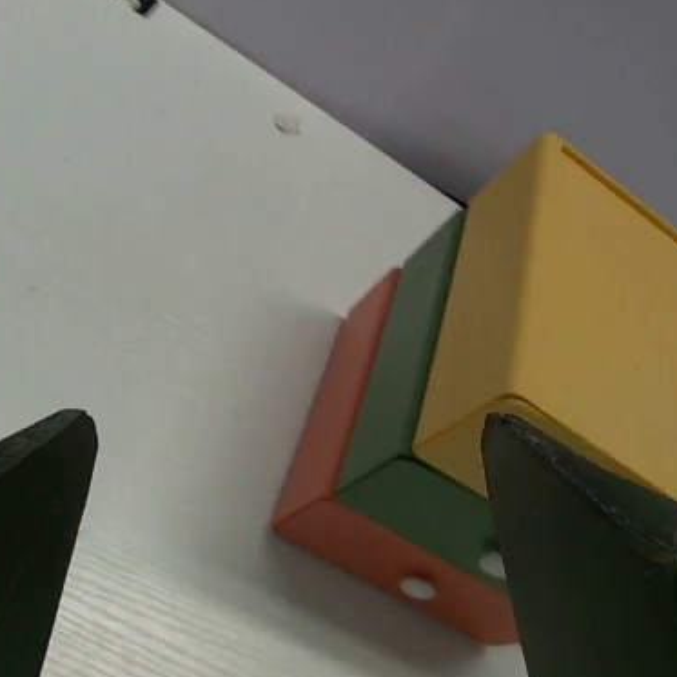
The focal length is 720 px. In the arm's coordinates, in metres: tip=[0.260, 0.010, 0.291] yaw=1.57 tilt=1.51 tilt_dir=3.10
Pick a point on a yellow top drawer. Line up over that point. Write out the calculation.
Yellow top drawer: at (592, 323)
Spot straight below the gripper: (2, 662)
Error right in the image: about 0.196 m
Error up in the image: about 0.137 m
Image right, in the arm's axes = (cos(yaw), sin(yaw)) = (cos(1.57), sin(1.57)) = (0.001, 1.000)
Image up, in the arm's axes = (-sin(yaw), cos(yaw)) = (-1.000, 0.001)
Move = error right * image right + error up * image up = 0.196 * (0.001, 1.000) + 0.137 * (-1.000, 0.001) = (-0.137, 0.196) m
Goal = tip + move = (0.260, 0.010) + (-0.137, 0.196) = (0.123, 0.206) m
Distance to move = sqrt((-0.137)^2 + 0.196^2) = 0.239 m
Lined up to begin with (within 0.02 m)? 0.239 >= 0.02, so no
